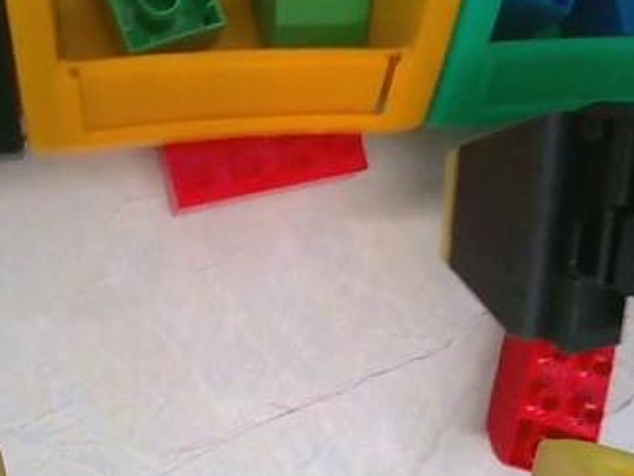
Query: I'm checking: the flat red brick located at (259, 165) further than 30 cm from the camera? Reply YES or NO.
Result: NO
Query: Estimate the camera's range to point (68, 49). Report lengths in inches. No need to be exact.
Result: 9 in
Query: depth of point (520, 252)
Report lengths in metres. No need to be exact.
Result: 0.20 m
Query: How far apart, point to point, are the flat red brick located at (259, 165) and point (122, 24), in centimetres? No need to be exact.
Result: 6 cm
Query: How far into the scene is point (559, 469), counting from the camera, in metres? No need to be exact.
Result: 0.09 m
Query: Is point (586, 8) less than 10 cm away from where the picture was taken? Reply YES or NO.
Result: NO
